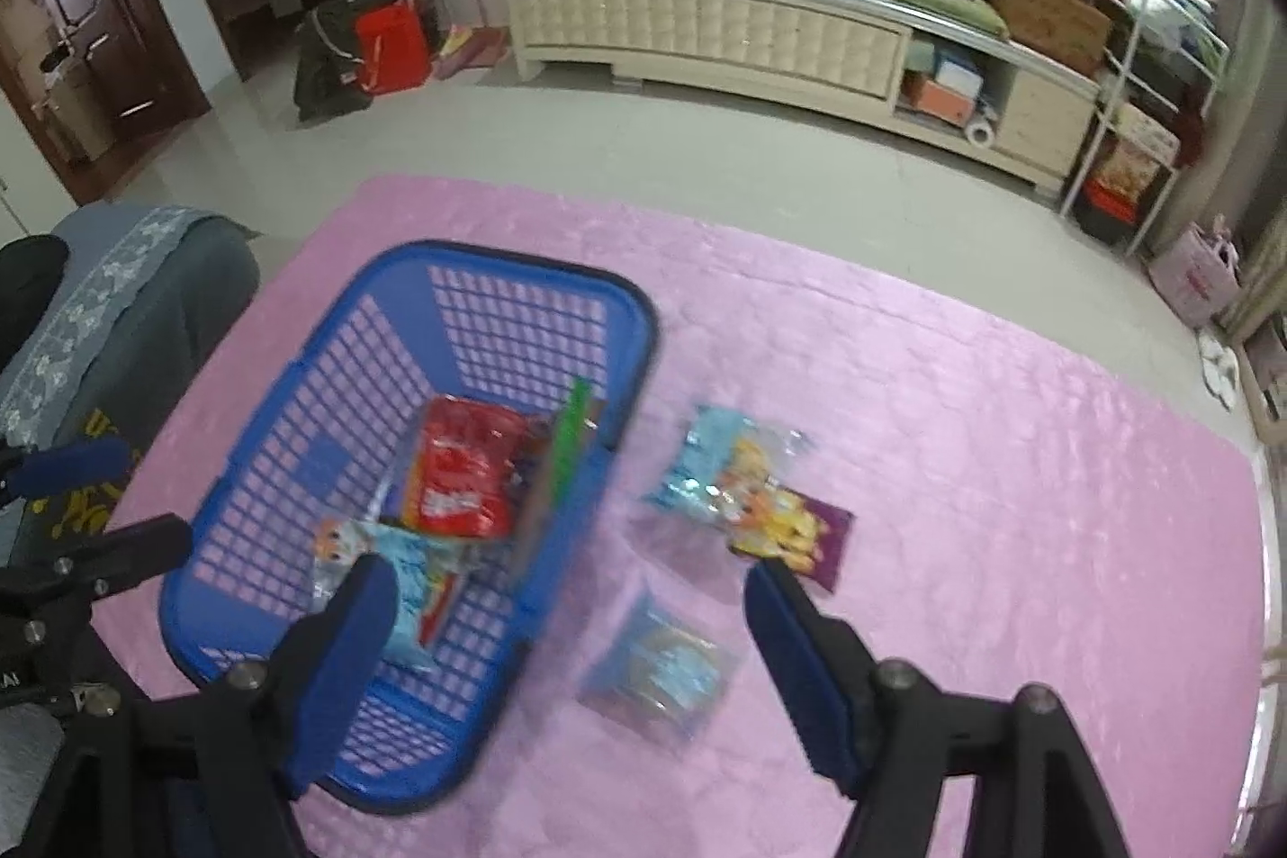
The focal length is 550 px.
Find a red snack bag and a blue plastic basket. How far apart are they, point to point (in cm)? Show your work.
Red snack bag: at (459, 481), depth: about 30.5 cm
Blue plastic basket: at (434, 319), depth: about 33.1 cm
Offset in the image plane: about 9.9 cm
Depth offset = 33.1 - 30.5 = 2.6 cm
Straight-line distance = sqrt(offset in the image plane^2 + depth offset^2) = sqrt(9.9^2 + 2.6^2) = 10.2 cm
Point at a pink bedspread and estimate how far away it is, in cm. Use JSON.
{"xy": [994, 591], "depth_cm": 25.9}
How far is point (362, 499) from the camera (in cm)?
32.7
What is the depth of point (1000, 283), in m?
0.925
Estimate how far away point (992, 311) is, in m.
0.892
